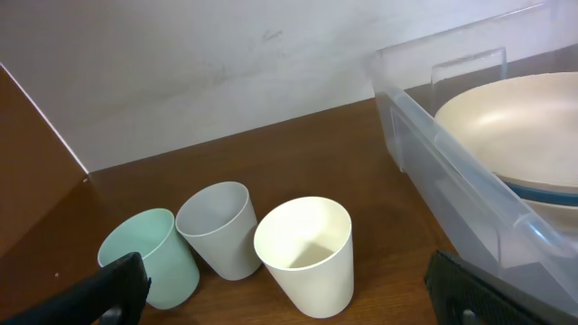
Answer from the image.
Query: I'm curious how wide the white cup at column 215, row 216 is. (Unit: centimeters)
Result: 6.8 centimeters
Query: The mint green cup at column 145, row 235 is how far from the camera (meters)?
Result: 0.321 meters
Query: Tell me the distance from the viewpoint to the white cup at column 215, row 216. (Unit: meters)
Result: 0.327 meters
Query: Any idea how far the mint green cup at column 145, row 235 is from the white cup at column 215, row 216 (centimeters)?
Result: 7.8 centimeters
